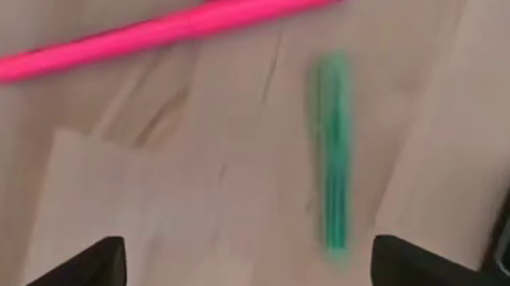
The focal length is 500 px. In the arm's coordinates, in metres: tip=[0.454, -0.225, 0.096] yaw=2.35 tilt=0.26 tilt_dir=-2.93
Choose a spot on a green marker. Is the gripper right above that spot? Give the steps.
Green marker: pixel (330, 158)
Where the gripper would land: (202, 194)
Offset right in the image ≈ 0.053 m
Offset up in the image ≈ 0.014 m
Image right, in the arm's axes = (cos(yaw), sin(yaw)) = (cos(2.35), sin(2.35)) = (-0.703, 0.711)
Image up, in the arm's axes = (-sin(yaw), cos(yaw)) = (-0.711, -0.703)
Move = offset right × image right + offset up × image up = 0.053 × (-0.703, 0.711) + 0.014 × (-0.711, -0.703) = (-0.047, 0.028) m
Target = tip + move = (0.454, -0.225) + (-0.047, 0.028) = (0.407, -0.197) m
Length of the move = √((-0.047)² + 0.028²) = 0.055 m
Lined up (within 0.02 m)? 0.055 ≥ 0.02, so no
